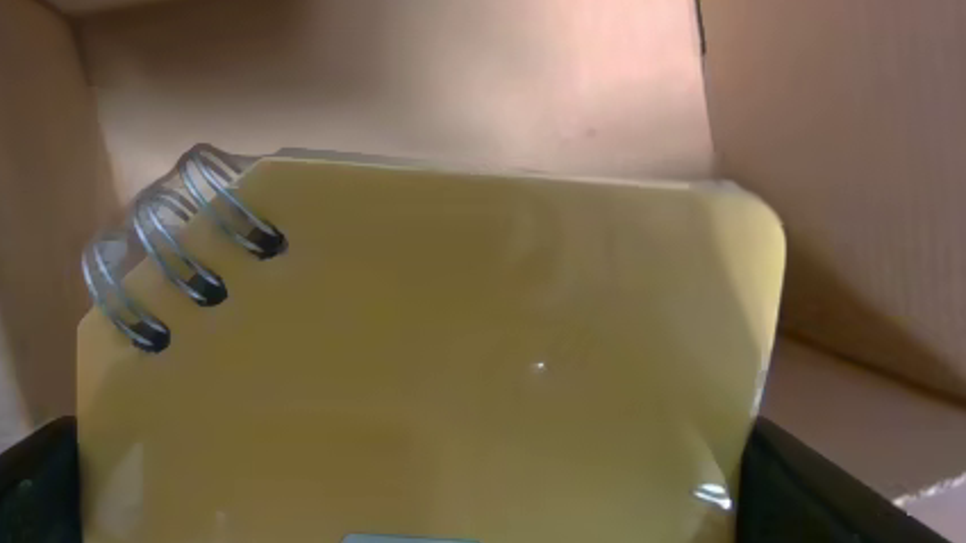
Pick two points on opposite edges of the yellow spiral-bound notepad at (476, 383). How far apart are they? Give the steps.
True size ~ 7.8 cm
Endpoints: (80, 379), (759, 386)
Size in the image = sqrt((759 - 80)**2 + (386 - 379)**2) = 679 px
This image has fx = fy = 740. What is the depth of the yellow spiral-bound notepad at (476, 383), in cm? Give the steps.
Depth = focal length * true size / size in the image = 740 * 7.8 / 679 = 8.5 cm
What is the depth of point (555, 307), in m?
0.08
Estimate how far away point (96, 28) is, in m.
0.19
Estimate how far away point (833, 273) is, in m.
0.20
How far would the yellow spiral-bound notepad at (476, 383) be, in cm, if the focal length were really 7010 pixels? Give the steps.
Depth = focal length * true size / size in the image = 7010 * 7.8 / 679 = 80.5 cm
